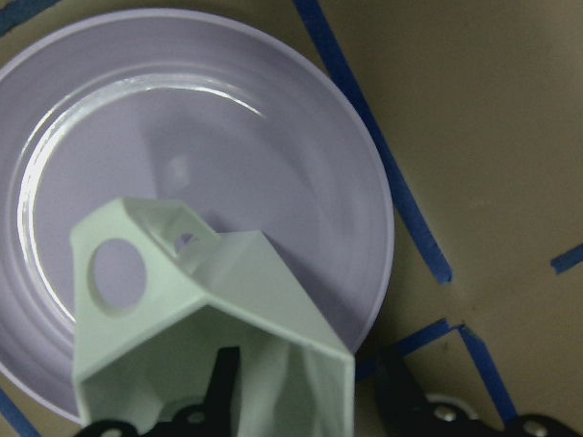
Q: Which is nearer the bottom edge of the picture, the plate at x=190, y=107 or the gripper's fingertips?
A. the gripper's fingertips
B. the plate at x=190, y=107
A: A. the gripper's fingertips
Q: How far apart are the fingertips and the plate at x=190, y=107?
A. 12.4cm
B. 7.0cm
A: A. 12.4cm
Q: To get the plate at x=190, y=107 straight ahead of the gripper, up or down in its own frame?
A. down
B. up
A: B. up
